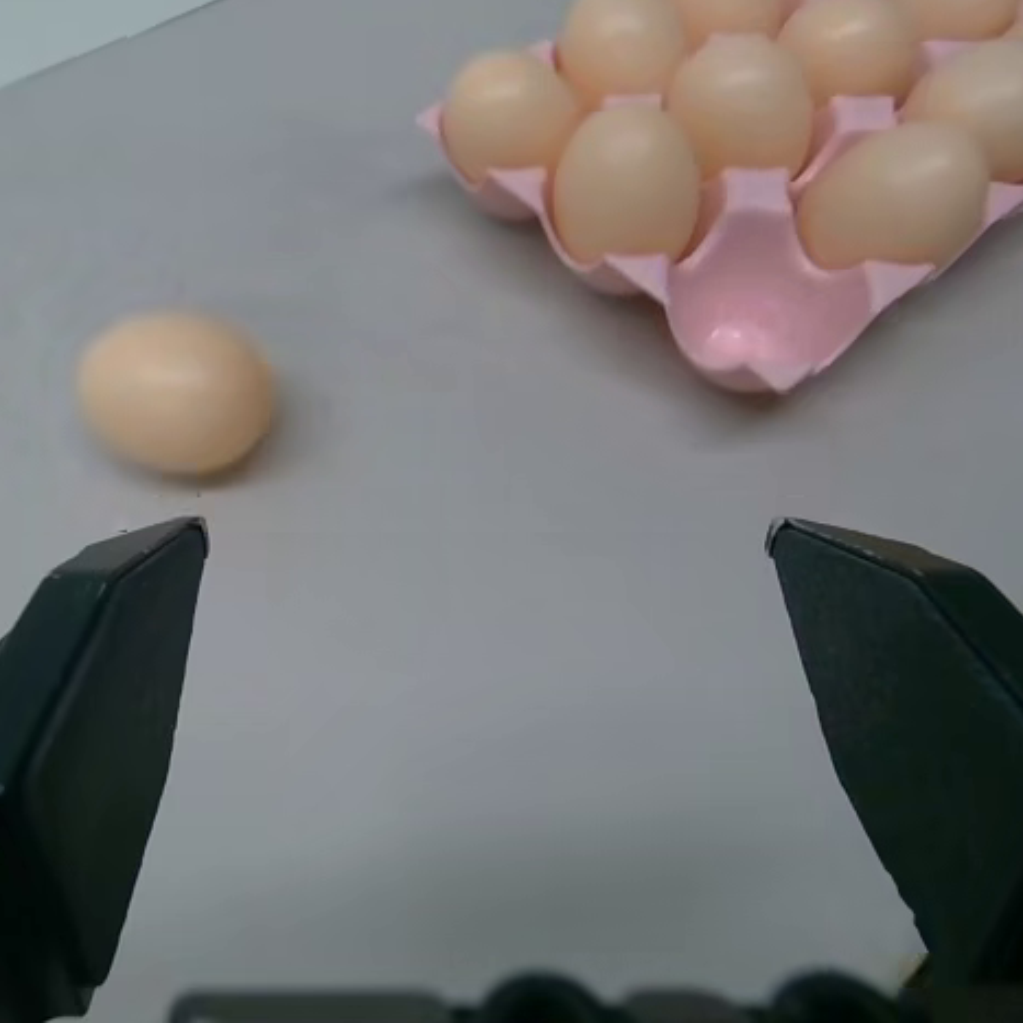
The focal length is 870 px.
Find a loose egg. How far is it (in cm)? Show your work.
Pixel: (176, 391)
Opposite edges: (77, 394), (277, 394)
Size in the image = 277 - 77 = 200 px
True size ~ 4.5 cm
Distance = focal length * true size / size in the image = 870 * 4.5 / 200 = 19.6 cm
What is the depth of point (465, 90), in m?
0.231
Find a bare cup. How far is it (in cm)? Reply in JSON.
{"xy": [756, 323], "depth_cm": 23.0}
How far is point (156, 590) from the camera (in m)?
0.082
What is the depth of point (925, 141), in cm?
20.8
